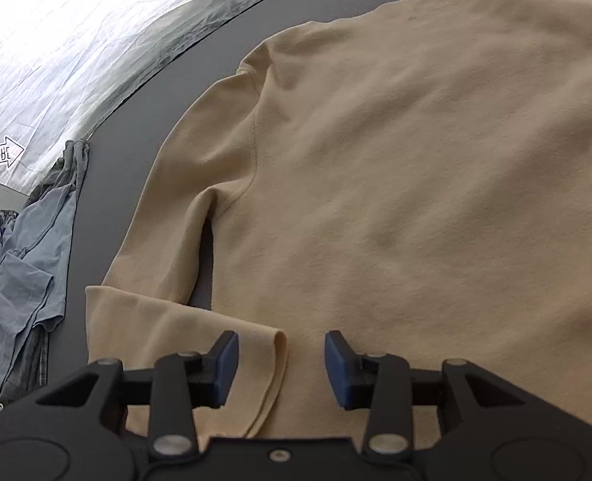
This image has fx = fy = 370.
- If I drew a straight line from the point at (347, 266) to the point at (13, 336), how long would it be, in mm? Roughly is fine. Reply in plain English.
- roughly 411 mm
- Quick one: how much further out is the point at (366, 114) than the point at (347, 266), in mm? Roughly is fine. Reply in plain English.
- 31 mm, approximately.
- Out of the point at (193, 174) and the point at (375, 226), which is closer in? Reply in plain English.
- The closer one is the point at (375, 226).
